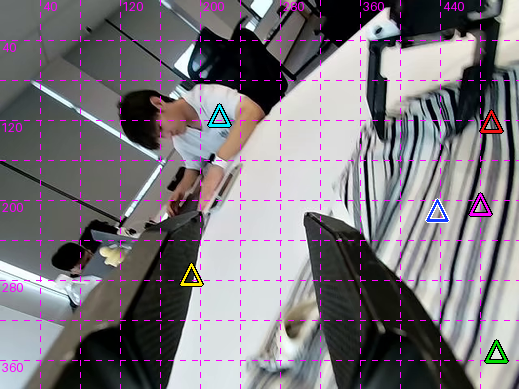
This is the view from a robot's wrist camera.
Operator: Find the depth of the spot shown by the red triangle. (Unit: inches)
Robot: Relative to the camera, the spot shown by the red triangle sits at a depth of 7.1in.
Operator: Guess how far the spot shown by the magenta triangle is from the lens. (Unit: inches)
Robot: The distance between the lens and the spot shown by the magenta triangle is 6.2in.
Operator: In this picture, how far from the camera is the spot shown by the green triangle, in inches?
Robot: From the lens, the spot shown by the green triangle is about 4.6in away.
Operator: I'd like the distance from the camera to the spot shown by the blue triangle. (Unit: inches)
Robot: From the viewpoint of this photo, the spot shown by the blue triangle is 7.0in away.
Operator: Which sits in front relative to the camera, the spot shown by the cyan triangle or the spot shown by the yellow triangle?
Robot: When the spot shown by the cyan triangle and the spot shown by the yellow triangle are compared by distance to the camera, the closer is the spot shown by the yellow triangle.
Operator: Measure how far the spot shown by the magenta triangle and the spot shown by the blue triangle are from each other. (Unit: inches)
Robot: Going straight from the spot shown by the magenta triangle to the spot shown by the blue triangle covers 1.0in.
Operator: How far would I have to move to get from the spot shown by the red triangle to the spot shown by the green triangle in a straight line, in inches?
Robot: A straight line from the spot shown by the red triangle to the spot shown by the green triangle would be 6.2in long.
